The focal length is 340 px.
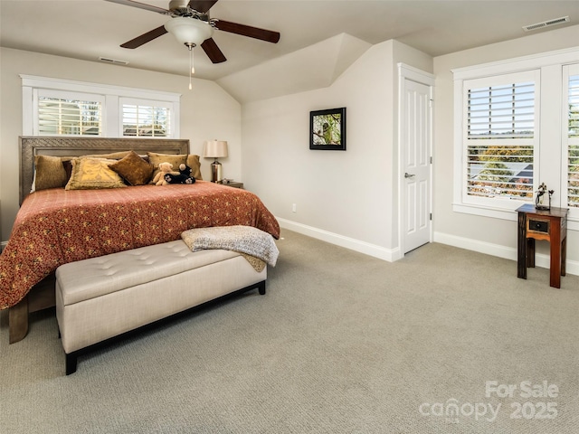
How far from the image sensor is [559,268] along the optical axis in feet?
9.85

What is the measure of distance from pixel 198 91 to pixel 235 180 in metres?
1.61

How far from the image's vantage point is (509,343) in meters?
2.18

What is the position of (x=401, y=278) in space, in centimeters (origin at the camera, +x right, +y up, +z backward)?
(109, -60, -333)

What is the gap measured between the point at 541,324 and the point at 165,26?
3.45 meters

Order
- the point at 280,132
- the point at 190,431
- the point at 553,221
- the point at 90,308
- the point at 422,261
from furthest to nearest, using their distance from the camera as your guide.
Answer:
the point at 280,132, the point at 422,261, the point at 553,221, the point at 90,308, the point at 190,431

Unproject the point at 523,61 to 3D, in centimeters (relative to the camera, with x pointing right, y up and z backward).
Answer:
(241, 161, -351)

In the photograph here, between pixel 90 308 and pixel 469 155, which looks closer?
pixel 90 308

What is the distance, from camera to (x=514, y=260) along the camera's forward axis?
3.78 m

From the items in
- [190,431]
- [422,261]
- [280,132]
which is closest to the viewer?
[190,431]

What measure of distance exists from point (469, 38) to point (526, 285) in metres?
2.54

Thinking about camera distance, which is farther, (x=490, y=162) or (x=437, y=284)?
(x=490, y=162)

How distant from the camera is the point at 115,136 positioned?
4793 mm

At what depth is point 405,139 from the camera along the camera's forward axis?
3898 mm

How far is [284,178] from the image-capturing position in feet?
17.5

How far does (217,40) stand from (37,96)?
8.07ft

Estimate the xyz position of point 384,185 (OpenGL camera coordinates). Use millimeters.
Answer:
(1062, 351, -3832)

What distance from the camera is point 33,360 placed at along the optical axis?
204 centimetres

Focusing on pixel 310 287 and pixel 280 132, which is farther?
pixel 280 132

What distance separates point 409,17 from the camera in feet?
9.96

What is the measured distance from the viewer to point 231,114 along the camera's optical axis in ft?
19.6

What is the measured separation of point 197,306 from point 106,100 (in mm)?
3665

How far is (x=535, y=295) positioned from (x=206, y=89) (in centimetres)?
520
